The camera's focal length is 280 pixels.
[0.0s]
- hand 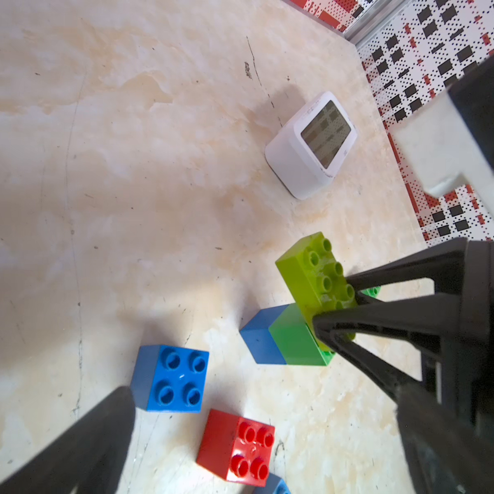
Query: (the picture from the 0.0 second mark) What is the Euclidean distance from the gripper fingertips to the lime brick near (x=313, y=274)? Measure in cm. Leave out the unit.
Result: 8.1
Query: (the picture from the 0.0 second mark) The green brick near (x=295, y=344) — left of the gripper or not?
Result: No
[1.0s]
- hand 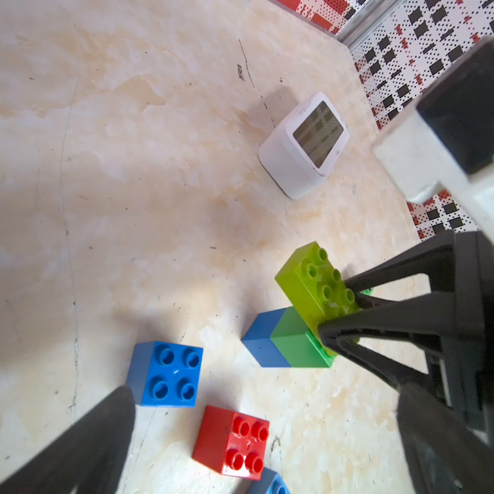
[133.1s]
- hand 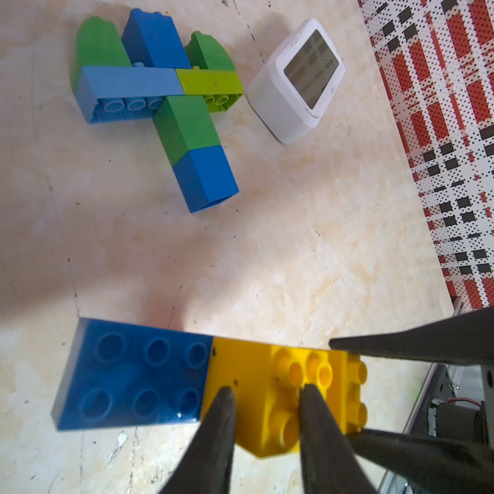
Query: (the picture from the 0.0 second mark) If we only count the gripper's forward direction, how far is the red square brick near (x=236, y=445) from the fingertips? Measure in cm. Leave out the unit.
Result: 3.7
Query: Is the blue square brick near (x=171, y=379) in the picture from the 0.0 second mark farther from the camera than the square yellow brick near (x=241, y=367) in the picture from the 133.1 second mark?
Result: Yes
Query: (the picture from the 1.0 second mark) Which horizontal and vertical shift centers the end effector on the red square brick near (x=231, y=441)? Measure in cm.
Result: 2.1 left / 9.3 down
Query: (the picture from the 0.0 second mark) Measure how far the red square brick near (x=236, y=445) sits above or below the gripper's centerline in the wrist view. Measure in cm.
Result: 9.2 down
